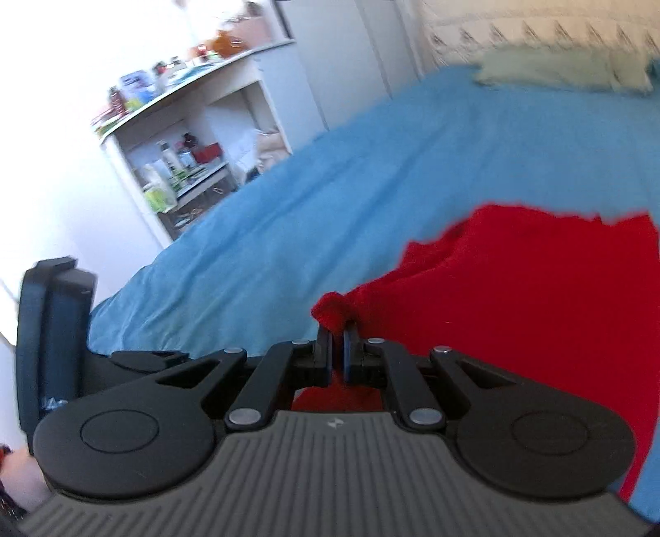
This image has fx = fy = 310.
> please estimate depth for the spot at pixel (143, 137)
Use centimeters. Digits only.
90.6
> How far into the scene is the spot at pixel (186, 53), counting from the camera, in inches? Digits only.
35.8
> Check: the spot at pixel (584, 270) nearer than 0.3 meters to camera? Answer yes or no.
yes
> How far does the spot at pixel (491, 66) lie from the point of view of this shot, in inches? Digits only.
29.3
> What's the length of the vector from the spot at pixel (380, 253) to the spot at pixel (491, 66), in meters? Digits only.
0.879
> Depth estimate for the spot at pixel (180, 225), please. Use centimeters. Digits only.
91.1
